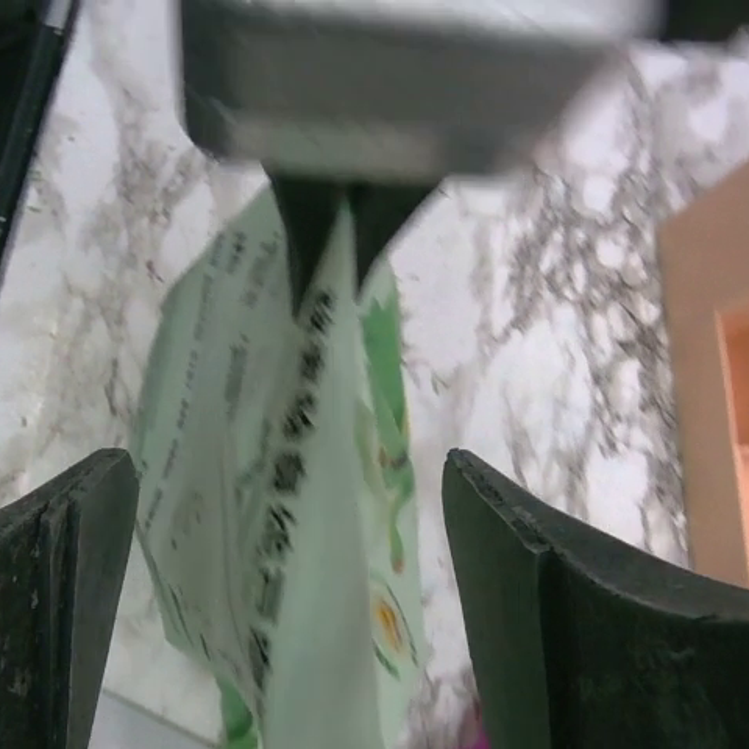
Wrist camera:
Prompt: How long is a straight line from the fingertips to the bag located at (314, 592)? Answer in a sentence.
Response: Right now, the bag is 28 mm from the gripper tips.

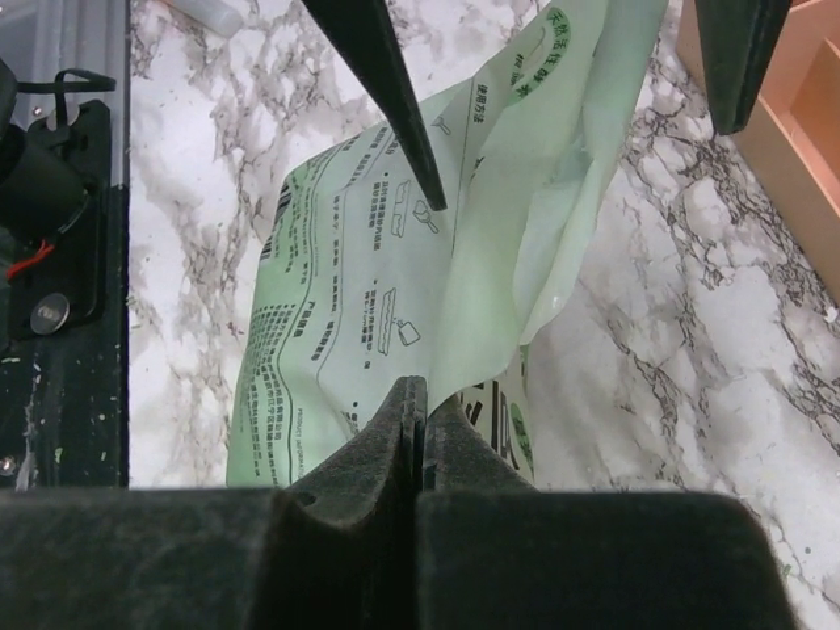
Prompt: How long is a straight line from the fingertips to the pale green litter bag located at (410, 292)? Answer in a sentence.
Response: Right now, the pale green litter bag is 62 mm from the gripper tips.

